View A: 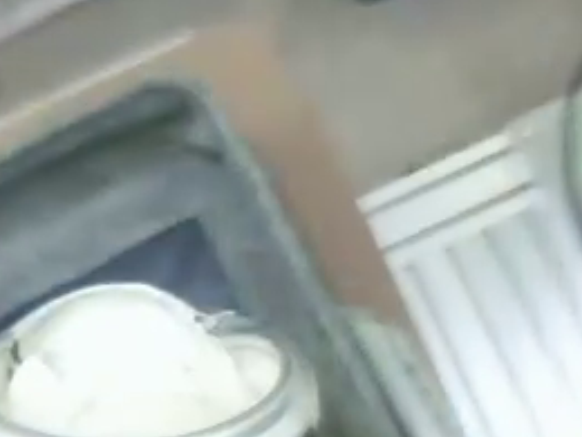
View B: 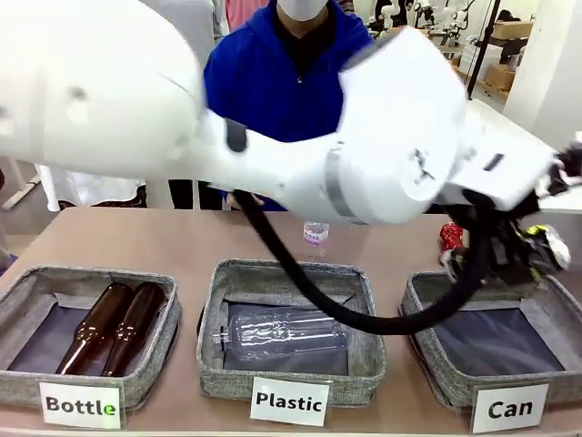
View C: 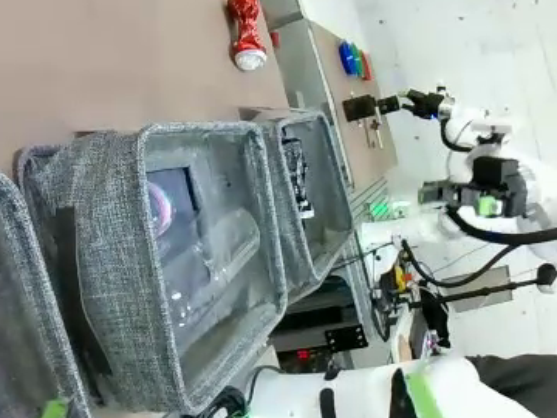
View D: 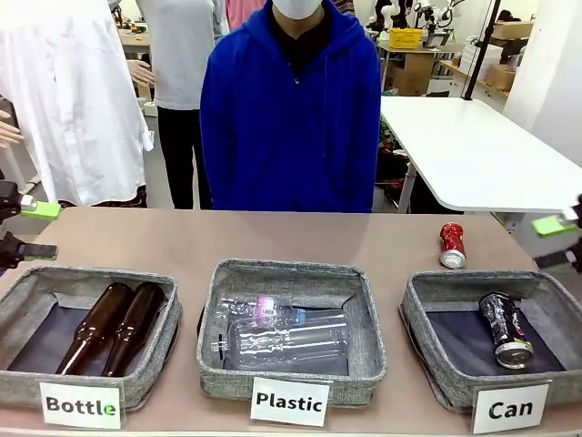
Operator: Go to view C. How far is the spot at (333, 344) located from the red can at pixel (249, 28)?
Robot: 1.6 metres
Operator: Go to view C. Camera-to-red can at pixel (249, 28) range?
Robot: The camera is 0.9 metres from the red can at pixel (249, 28).
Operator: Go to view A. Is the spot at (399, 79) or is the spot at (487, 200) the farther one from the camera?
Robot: I'd go with the spot at (399, 79).
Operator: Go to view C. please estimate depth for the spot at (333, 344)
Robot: It's roughly 2.2 metres from the lens.
